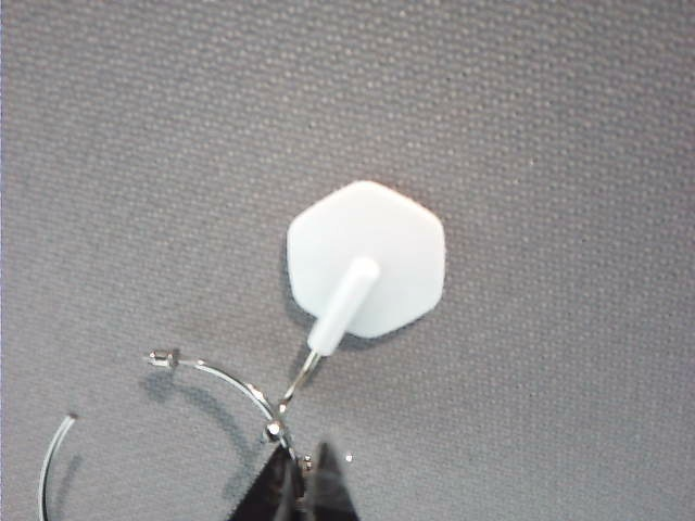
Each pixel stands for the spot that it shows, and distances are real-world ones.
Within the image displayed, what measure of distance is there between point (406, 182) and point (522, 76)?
1.07 inches

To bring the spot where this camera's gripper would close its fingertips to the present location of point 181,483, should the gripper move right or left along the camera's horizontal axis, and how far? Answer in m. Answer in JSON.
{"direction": "left", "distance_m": 0.035}

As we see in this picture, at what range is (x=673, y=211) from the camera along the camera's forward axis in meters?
0.092

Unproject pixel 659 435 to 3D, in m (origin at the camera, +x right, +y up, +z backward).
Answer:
(0.068, -0.039, -0.110)

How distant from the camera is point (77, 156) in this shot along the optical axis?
9.8cm

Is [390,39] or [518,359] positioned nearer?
[390,39]

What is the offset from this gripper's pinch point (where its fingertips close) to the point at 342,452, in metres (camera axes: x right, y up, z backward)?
(0.006, -0.009, -0.023)

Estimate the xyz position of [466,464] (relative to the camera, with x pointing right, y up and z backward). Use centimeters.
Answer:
(2.7, -4.9, -11.8)

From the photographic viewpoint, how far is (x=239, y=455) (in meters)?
0.122

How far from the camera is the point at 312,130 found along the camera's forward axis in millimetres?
93

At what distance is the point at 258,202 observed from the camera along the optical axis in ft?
0.323

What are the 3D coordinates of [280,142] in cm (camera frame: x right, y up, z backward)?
(-1.4, 2.2, -9.4)

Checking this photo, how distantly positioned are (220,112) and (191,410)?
0.229ft

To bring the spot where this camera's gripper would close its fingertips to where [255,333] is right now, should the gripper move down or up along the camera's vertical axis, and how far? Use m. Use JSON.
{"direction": "up", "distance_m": 0.021}

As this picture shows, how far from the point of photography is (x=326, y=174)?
95 millimetres

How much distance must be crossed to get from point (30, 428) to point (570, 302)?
0.433ft

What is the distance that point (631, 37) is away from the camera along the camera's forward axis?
0.083m

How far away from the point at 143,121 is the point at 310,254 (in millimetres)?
40

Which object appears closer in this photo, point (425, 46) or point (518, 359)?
point (425, 46)

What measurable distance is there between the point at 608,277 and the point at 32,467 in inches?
5.81

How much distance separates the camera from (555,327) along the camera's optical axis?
0.103 metres

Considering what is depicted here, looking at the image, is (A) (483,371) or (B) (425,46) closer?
(B) (425,46)

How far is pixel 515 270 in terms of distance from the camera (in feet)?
0.326

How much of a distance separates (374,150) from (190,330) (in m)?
0.057

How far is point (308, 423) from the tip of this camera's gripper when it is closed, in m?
0.020
